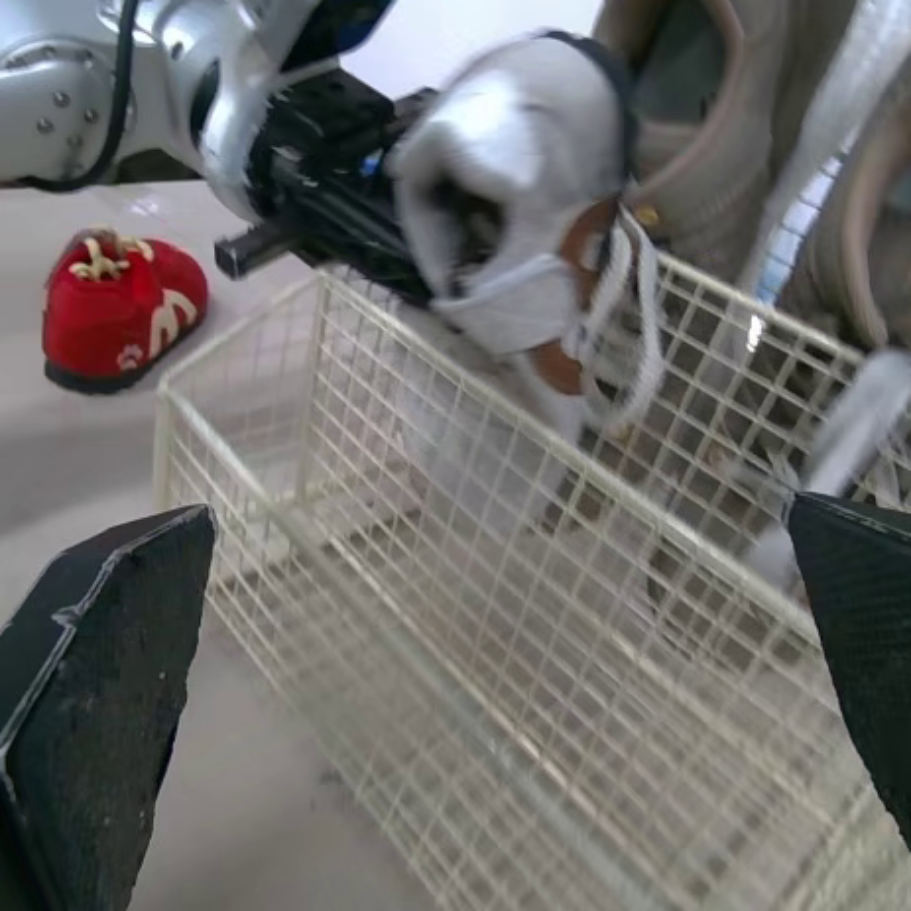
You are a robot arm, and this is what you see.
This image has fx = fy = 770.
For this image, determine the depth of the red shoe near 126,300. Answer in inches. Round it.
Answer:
I'd say 16 in.
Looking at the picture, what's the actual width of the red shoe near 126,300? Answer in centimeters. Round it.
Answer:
Maybe 8 cm.
